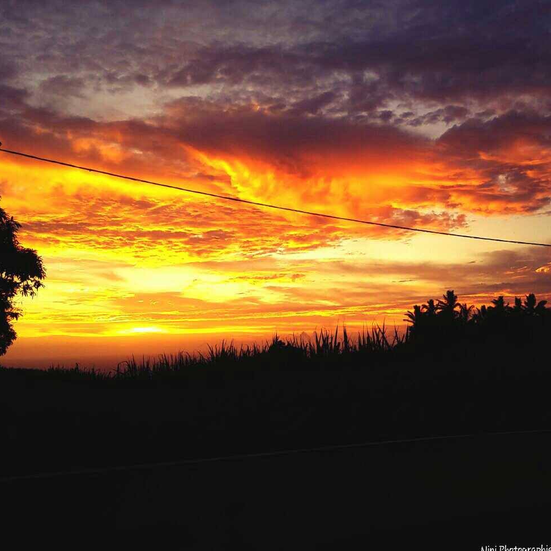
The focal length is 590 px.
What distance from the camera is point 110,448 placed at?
9589mm

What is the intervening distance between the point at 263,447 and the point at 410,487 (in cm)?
405

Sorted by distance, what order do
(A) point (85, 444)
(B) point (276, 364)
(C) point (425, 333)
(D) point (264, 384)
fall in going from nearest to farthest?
1. (A) point (85, 444)
2. (D) point (264, 384)
3. (B) point (276, 364)
4. (C) point (425, 333)

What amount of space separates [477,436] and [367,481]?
1.70 metres

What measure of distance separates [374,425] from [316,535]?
5732 mm

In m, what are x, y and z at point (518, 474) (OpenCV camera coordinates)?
(3.02, 2.48, 7.39)

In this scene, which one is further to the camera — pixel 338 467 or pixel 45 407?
pixel 45 407

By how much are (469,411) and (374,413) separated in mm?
2136

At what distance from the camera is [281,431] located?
35.4 ft

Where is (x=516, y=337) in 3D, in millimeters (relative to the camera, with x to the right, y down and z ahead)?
(9840, 2528, 24250)

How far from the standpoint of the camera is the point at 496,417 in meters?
12.5

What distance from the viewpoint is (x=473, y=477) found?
7.09 m

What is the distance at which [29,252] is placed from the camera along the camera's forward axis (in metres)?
33.8

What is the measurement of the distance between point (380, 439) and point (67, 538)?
686 cm

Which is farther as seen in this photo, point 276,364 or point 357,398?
point 276,364

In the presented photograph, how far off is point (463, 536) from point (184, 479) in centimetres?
316

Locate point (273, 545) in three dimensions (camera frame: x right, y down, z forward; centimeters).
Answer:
(-2, 262, 575)

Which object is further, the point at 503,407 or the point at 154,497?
the point at 503,407

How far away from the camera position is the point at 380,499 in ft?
21.3

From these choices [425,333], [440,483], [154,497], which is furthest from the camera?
[425,333]

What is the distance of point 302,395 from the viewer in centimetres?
1291

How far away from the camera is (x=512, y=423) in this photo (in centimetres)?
1236

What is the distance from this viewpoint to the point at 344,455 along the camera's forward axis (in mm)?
6498
